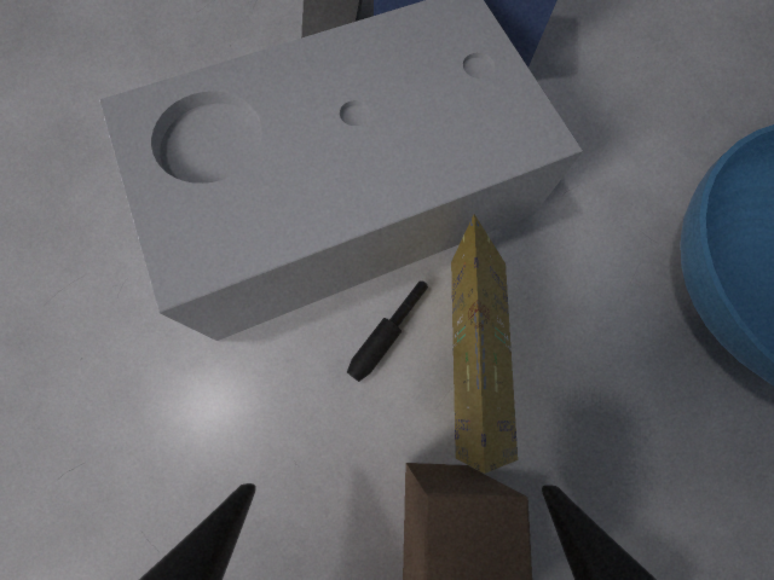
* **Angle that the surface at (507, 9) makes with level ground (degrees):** 90
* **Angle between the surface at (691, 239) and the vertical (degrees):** 12
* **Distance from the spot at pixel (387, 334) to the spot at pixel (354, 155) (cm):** 9.1
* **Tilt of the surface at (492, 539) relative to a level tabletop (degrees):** 0
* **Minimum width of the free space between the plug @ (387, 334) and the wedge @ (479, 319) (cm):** 1.4
